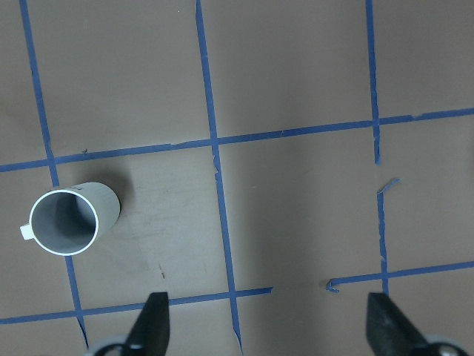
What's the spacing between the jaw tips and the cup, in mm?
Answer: Something like 435 mm.
